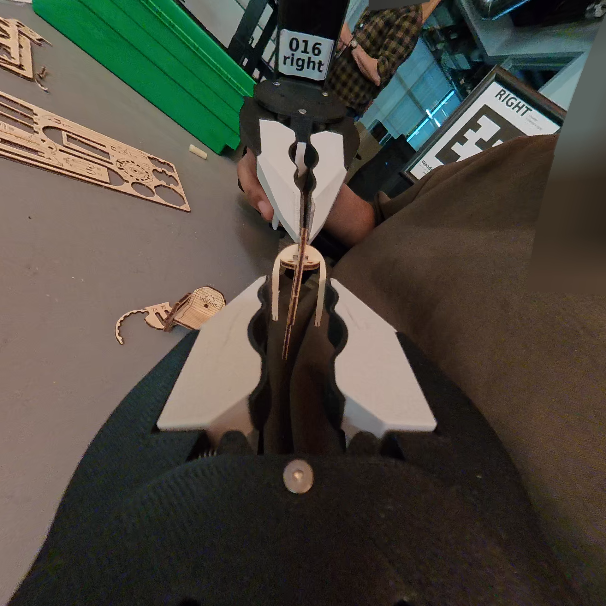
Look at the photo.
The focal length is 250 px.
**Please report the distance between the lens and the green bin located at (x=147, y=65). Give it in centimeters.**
36.3

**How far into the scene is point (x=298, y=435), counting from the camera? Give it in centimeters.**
18.2

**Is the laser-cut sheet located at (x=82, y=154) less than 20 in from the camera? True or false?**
True.

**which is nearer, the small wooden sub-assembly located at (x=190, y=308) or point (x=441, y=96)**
small wooden sub-assembly located at (x=190, y=308)

